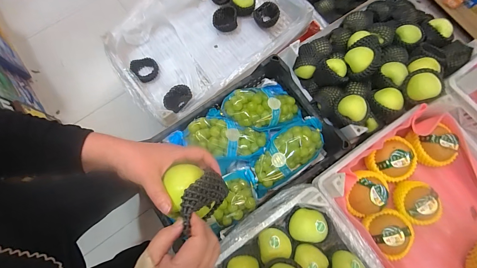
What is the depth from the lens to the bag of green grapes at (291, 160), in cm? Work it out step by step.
Opposite edges: (255, 176), (322, 126)
Real span across the line of sight ≈ 23.2 cm
Span in pixels = sqrt((322 - 255)^2 + (176 - 126)^2) = 84 px
Focal length ≈ 270 px
Distance = focal length * real span / span in pixels = 270 * 23.2 / 84 = 74.6 cm
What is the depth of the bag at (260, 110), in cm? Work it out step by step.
Opposite edges: (222, 113), (297, 104)
Real span across the line of sight ≈ 21.9 cm
Span in pixels = sqrt((297 - 222)^2 + (113 - 104)^2) = 76 px
Distance = focal length * real span / span in pixels = 270 * 21.9 / 76 = 77.8 cm
